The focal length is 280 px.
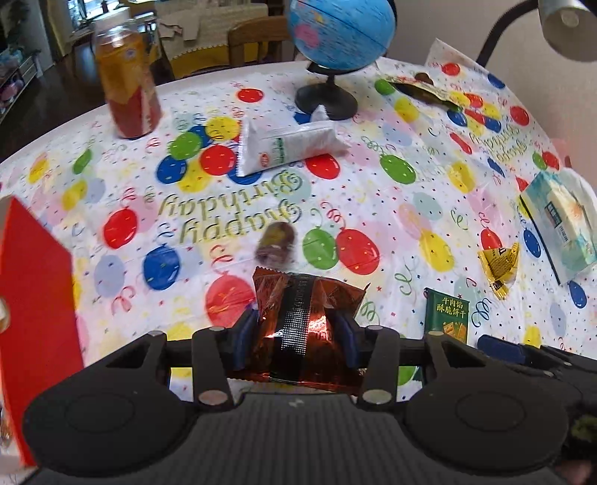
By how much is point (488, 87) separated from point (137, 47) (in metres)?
0.63

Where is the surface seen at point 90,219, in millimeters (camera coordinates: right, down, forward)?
(-235, -33, 256)

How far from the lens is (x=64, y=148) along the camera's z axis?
1.022 feet

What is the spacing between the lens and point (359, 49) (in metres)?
0.26

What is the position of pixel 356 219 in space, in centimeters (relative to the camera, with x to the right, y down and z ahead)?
(6.4, -3.0, 28.5)

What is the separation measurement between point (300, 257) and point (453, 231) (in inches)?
7.25

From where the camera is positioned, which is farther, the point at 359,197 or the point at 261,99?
the point at 261,99

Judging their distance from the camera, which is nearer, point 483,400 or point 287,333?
point 483,400

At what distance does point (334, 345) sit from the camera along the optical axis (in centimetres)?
12.3

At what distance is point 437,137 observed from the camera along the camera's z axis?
349 millimetres

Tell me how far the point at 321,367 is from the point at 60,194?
0.38 meters

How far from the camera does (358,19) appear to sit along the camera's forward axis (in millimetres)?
225

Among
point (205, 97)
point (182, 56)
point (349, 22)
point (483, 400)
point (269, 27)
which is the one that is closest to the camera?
point (483, 400)

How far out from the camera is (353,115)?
0.38 meters

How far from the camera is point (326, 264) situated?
0.841ft

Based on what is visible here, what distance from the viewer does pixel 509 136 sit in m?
0.39

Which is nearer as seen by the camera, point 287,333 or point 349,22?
point 287,333

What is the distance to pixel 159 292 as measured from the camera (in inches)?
8.94

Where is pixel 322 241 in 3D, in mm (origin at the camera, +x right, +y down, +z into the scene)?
(26, -7, 268)

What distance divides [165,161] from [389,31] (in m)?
0.32

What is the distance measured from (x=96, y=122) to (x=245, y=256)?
1.207 ft

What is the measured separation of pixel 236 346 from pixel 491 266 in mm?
300

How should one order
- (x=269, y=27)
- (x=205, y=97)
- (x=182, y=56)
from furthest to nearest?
(x=182, y=56)
(x=269, y=27)
(x=205, y=97)
